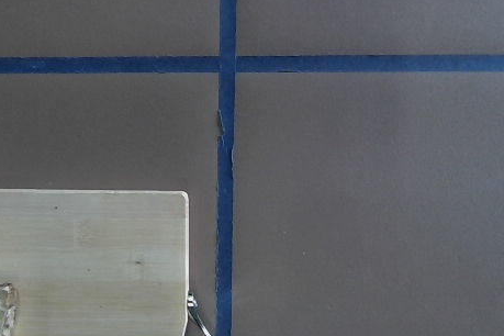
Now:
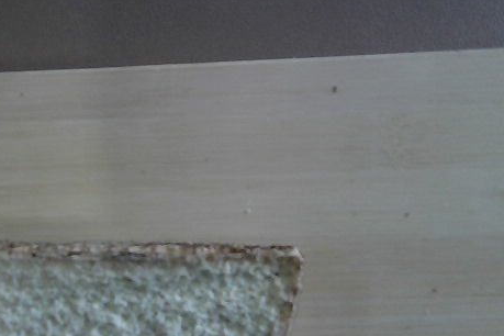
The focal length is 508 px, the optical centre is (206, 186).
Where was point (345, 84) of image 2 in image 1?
[62, 204]
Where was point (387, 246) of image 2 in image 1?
[79, 284]
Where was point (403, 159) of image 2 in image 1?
[88, 243]
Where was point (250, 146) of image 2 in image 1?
[16, 233]
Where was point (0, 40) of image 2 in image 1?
out of view
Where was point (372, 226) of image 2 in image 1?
[72, 275]
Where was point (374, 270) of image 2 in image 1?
[73, 296]
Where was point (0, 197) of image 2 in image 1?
out of view
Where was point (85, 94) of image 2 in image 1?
out of view
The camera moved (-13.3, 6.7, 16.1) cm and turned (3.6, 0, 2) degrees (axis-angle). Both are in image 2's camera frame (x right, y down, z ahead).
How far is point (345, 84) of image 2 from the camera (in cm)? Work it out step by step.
Same point in image 1: (62, 204)
Lens distortion: small
Corrected for the turn = (62, 204) rotated by (-3.6, 0, -2) degrees = (63, 241)
Shift in x = 63 - 345 = -282 px
Pixels from centre = 63 - 206 = -143 px
Depth = (focal length · move right - pixels from centre · move ahead) / shift = (508 · (-13.3) - (-143) · 16.1) / (-282) = (-6756.4 - (-2302.3)) / (-282) = -4454.1 / (-282) = 15.8 cm
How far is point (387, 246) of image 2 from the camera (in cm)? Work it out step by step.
Same point in image 1: (79, 284)
Lens distortion: small
Corrected for the turn = (79, 284) rotated by (-3.6, 0, -2) degrees = (81, 322)
Shift in x = 81 - 387 = -306 px
Pixels from centre = 81 - 206 = -125 px
Depth = (focal length · move right - pixels from centre · move ahead) / shift = (508 · (-13.3) - (-125) · 16.1) / (-306) = (-6756.4 - (-2012.5)) / (-306) = -4743.9 / (-306) = 15.5 cm
